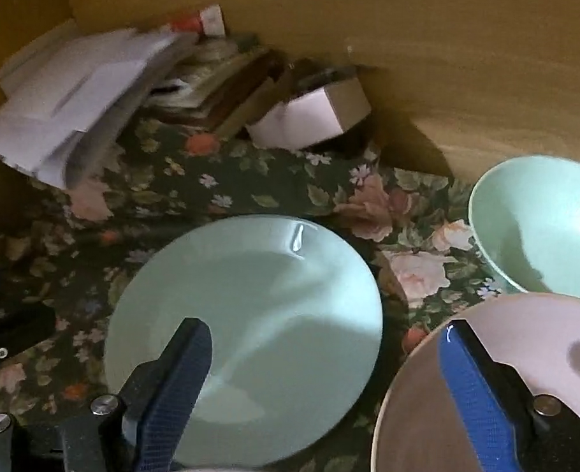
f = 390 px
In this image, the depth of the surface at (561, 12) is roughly 17.8 centimetres.
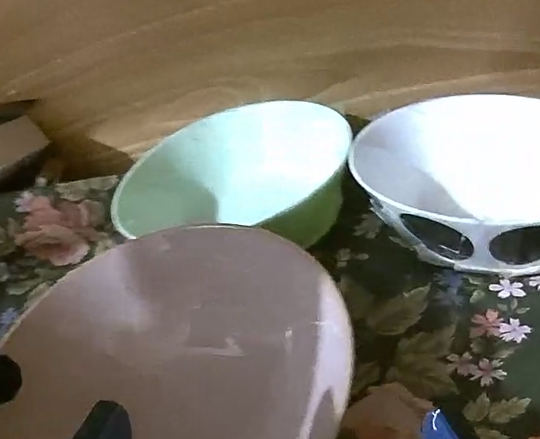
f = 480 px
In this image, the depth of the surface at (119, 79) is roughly 33.5 centimetres.
